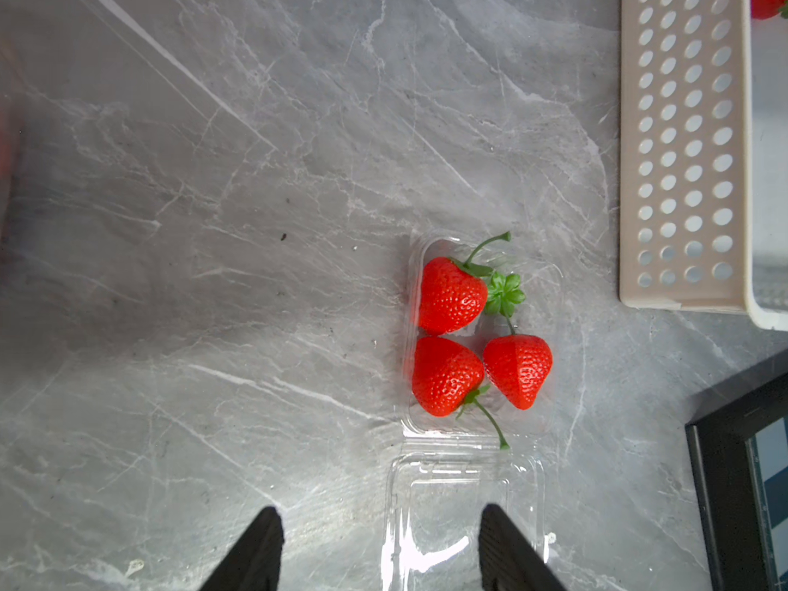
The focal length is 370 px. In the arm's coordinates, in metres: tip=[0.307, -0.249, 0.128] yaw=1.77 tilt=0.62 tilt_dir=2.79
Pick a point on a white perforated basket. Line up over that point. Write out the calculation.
White perforated basket: at (682, 149)
Going straight down, the gripper lands at: (314, 427)
Offset right in the picture: about 0.226 m
Offset up in the picture: about 0.158 m
Picture right, in the arm's axes = (cos(yaw), sin(yaw)) = (cos(1.77), sin(1.77)) = (-0.198, 0.980)
Picture up, in the arm's axes = (-sin(yaw), cos(yaw)) = (-0.980, -0.198)
Move = offset right * picture right + offset up * picture up = 0.226 * (-0.198, 0.980) + 0.158 * (-0.980, -0.198) = (-0.200, 0.190) m
Goal = tip + move = (0.307, -0.249) + (-0.200, 0.190) = (0.107, -0.059) m
Length of the move = sqrt((-0.200)^2 + 0.190^2) = 0.276 m
Lined up before the move (within 0.02 m)? 0.276 >= 0.02, so no
